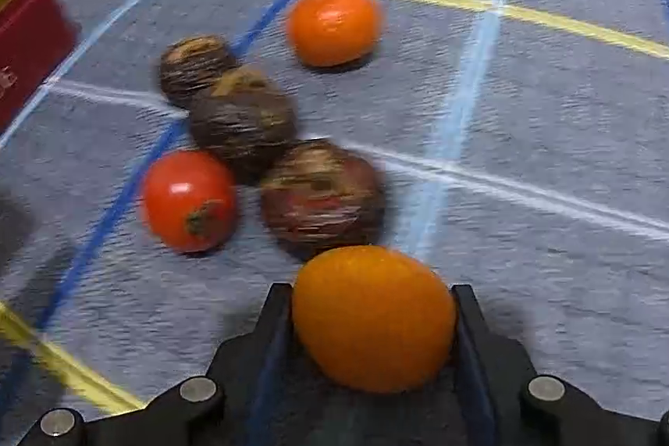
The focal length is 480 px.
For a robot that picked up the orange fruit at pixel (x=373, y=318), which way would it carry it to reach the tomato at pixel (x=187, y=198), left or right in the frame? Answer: Left
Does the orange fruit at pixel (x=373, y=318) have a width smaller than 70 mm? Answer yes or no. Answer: Yes
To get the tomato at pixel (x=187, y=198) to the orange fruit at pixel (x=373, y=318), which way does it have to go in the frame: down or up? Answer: Down
